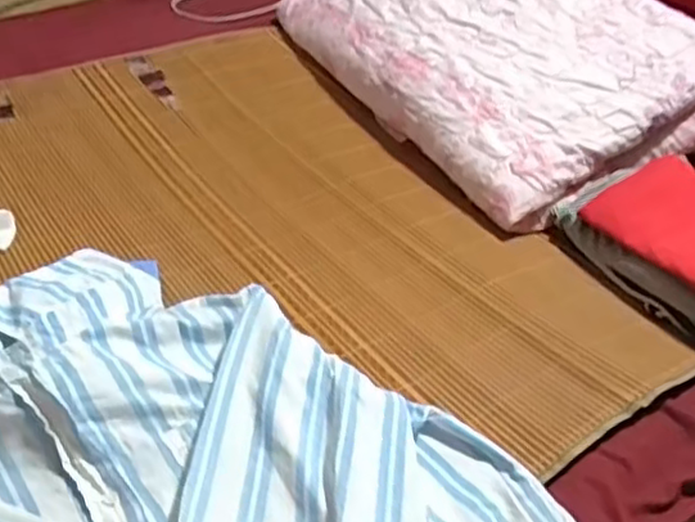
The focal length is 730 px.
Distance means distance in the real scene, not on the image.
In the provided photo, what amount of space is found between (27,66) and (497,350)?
34.22 inches

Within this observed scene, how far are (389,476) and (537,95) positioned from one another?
1.976ft

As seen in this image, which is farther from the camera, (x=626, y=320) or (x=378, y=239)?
(x=378, y=239)

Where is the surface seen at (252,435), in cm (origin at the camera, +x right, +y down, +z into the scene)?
(-7.7, 14.3, 58.6)

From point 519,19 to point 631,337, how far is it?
55.2 cm

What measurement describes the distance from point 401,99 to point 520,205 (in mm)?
259

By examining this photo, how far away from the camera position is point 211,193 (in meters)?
0.942

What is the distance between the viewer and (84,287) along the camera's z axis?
67.4 centimetres

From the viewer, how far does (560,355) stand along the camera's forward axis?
26.38 inches

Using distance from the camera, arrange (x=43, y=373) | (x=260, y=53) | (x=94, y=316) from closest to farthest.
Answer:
(x=43, y=373)
(x=94, y=316)
(x=260, y=53)

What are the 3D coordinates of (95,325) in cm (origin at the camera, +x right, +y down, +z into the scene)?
(-21.9, 5.8, 64.4)

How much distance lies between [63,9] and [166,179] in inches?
22.98

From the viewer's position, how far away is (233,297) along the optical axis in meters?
0.713

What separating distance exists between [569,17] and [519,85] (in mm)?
164

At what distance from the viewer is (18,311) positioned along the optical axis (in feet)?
2.094

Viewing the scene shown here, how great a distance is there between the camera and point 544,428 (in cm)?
60.5

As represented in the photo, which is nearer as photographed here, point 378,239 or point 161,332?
point 161,332

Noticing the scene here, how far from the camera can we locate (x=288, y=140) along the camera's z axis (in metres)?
1.059

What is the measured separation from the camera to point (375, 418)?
59.0 centimetres

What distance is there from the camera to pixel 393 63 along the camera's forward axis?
1.066 metres

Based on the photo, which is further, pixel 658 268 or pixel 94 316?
pixel 658 268

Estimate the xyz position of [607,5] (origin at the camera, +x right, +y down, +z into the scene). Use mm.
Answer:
(367, -355, 1066)

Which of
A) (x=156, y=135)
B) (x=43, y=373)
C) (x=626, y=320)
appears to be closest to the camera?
(x=43, y=373)
